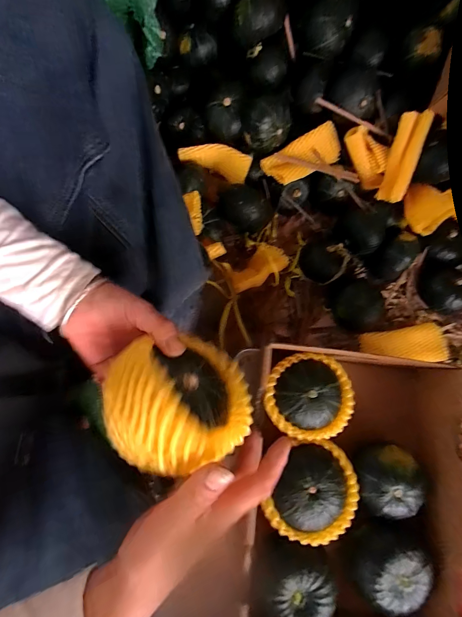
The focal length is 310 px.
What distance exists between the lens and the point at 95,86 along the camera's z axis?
0.27m

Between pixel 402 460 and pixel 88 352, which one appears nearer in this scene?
pixel 88 352

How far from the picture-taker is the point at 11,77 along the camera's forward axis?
10.10 inches

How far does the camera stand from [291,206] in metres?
0.57

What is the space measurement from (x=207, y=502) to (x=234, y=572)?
217 mm

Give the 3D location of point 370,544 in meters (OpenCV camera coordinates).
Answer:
(0.173, 0.293, 0.380)

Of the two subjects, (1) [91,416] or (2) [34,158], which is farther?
(1) [91,416]

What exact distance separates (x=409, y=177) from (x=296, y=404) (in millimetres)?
428

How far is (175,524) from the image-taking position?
0.677ft

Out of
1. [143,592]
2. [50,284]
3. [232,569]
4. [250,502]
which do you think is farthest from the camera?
[232,569]

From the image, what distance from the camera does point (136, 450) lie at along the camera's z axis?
22.2 cm

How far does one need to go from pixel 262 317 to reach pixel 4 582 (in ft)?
1.50

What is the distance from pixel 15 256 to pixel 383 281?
1.798ft

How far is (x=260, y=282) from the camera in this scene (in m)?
0.53

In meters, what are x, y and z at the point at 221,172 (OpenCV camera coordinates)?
(-0.017, -0.257, 0.578)

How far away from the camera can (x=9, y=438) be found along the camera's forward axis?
29.6cm

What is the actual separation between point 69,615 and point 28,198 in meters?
0.33

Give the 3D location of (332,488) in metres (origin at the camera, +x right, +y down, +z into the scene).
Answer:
(0.124, 0.219, 0.374)

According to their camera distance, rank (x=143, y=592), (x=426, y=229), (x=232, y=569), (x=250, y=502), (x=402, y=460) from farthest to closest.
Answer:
1. (x=426, y=229)
2. (x=402, y=460)
3. (x=232, y=569)
4. (x=250, y=502)
5. (x=143, y=592)

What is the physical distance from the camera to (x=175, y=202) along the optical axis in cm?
40.6

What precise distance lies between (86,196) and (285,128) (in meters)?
0.38

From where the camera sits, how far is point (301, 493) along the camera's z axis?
37.0cm

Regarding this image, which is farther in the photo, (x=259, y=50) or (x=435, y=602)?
(x=259, y=50)
